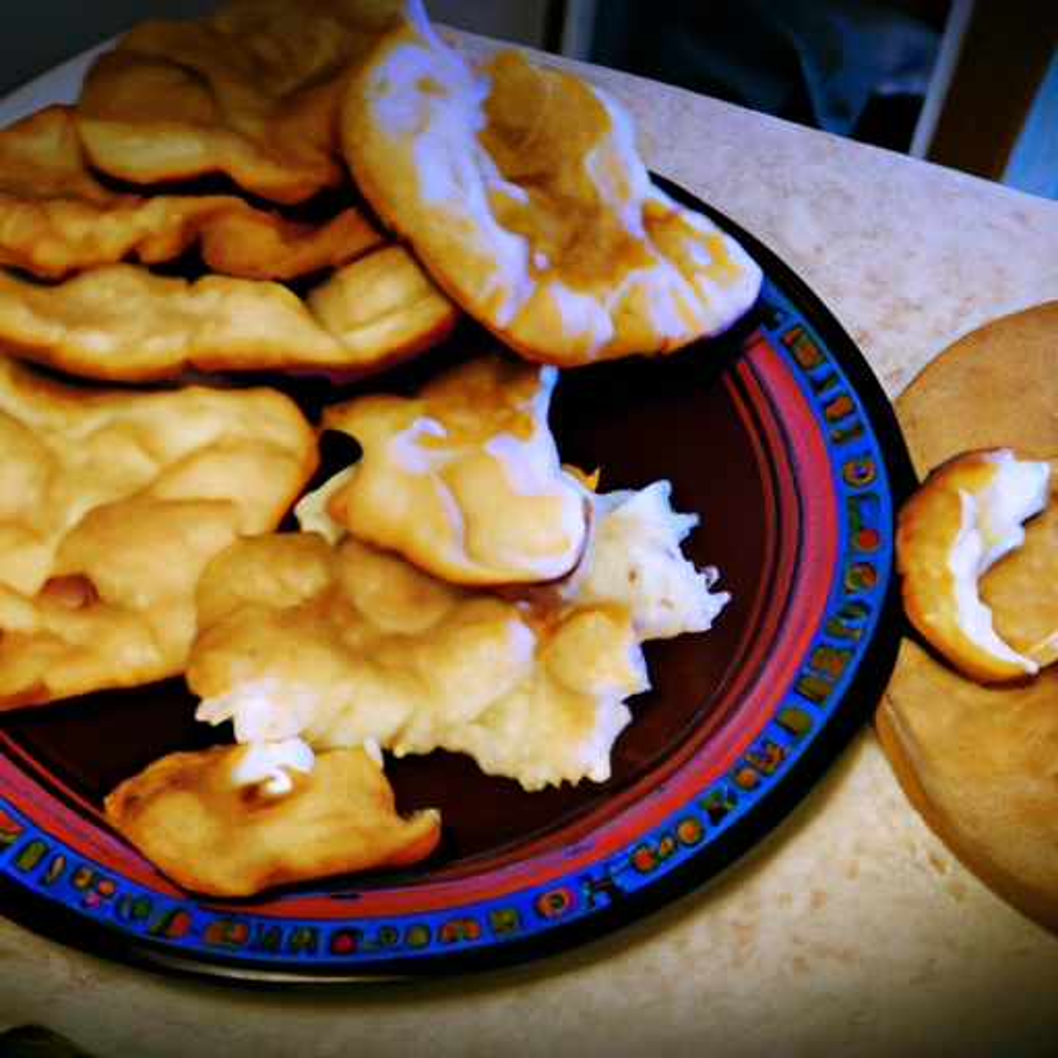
[request] Going by depth from the camera, is the surface at (891, 257) the nearer one relative to the fry bread at (441, 649)?
[reply] no
[request] Range to the surface at (749, 790)? I need it in cm. Reply in plain English.
[reply] Measured from the camera, the surface at (749, 790) is 46.0 centimetres away.
[request] How far from the camera would you say the surface at (5, 271) is? I need it in cm. Reply in plain English.
[reply] The depth of the surface at (5, 271) is 49.6 centimetres.
[request] Distance from camera to the surface at (858, 505): does it exceed 24 centimetres?
[reply] yes
